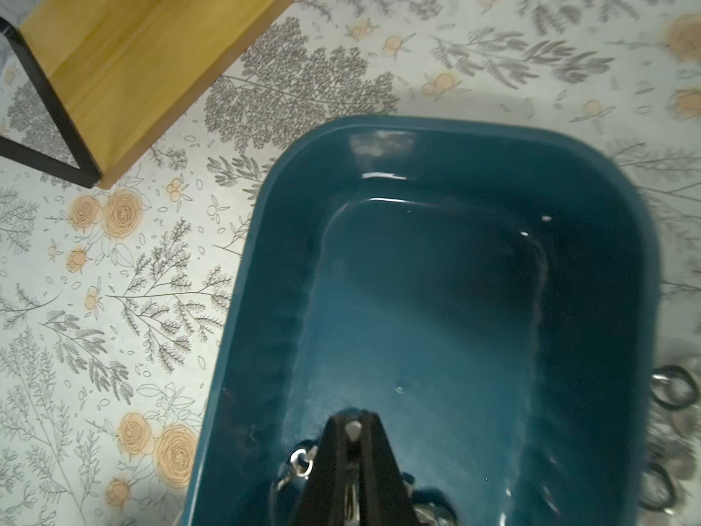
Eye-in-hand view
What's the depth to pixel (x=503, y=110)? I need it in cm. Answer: 18.7 centimetres
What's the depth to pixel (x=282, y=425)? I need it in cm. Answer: 18.8 centimetres
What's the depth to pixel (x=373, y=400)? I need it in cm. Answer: 17.9 centimetres
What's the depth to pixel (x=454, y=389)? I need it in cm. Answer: 17.0 centimetres
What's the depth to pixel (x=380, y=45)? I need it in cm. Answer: 21.1 centimetres
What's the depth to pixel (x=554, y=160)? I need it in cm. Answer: 12.2 centimetres
